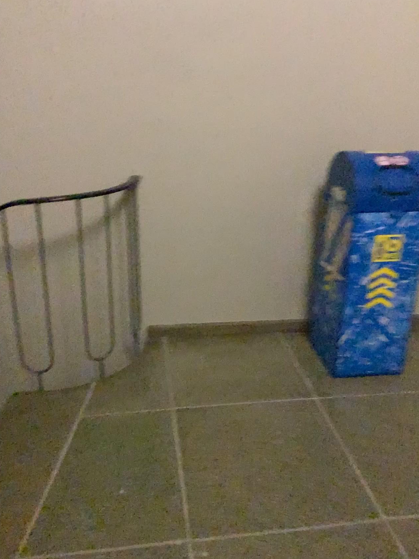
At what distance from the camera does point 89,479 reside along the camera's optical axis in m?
1.95

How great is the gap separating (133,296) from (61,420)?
2.72 ft

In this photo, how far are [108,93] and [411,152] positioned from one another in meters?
1.49

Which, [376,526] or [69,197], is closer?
[376,526]

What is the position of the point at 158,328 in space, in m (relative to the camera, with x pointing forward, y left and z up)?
(3.02, 0.29, -0.28)

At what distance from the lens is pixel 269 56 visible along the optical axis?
8.39 ft

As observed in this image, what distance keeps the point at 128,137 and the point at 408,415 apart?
1.86 metres

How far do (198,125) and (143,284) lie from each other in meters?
0.89

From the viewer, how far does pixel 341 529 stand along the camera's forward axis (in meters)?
1.75

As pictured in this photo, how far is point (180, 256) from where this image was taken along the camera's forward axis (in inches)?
113

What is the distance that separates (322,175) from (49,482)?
1994 millimetres

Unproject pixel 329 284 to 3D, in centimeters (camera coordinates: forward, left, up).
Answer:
(253, -58, -2)

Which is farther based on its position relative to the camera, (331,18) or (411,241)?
(331,18)

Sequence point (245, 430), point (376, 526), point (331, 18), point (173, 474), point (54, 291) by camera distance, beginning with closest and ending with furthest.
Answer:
point (376, 526)
point (173, 474)
point (245, 430)
point (331, 18)
point (54, 291)

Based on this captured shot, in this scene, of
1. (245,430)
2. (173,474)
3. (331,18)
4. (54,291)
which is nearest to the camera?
(173,474)

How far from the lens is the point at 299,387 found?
2546 mm

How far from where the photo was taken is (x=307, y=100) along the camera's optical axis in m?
2.66

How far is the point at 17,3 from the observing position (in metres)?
2.33

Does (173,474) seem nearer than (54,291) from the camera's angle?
Yes

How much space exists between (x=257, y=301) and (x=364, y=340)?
0.66 m

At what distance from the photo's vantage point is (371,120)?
2.72m

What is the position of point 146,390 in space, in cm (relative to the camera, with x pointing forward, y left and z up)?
(254, 31, -54)

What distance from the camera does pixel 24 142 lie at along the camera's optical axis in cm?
255
